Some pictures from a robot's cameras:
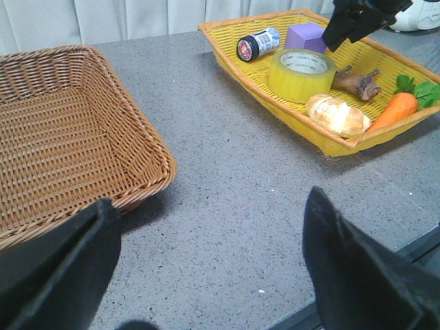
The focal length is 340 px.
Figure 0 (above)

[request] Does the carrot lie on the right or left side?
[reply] right
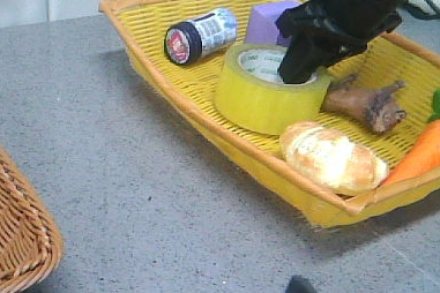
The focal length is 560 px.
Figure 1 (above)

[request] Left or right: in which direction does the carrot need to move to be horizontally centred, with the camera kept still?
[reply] left
